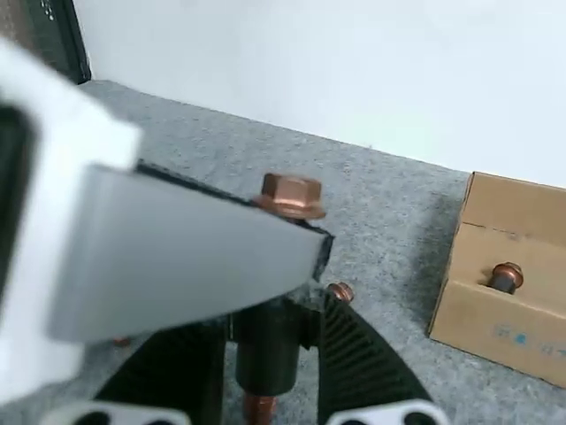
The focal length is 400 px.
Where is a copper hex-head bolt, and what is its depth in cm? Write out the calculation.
Pixel: (292, 197)
Edges: (262, 193), (320, 200)
Apparent size = √((320 - 262)² + (200 - 193)²) = 58 px
Real size ≈ 1.6 cm
Depth = focal length × real size / apparent size = 400 × 1.6 / 58 = 11.0 cm
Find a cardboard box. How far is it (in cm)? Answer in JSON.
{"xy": [511, 219], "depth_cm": 34.0}
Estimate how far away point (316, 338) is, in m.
0.112
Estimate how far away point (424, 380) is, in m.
0.231
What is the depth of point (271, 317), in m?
0.109
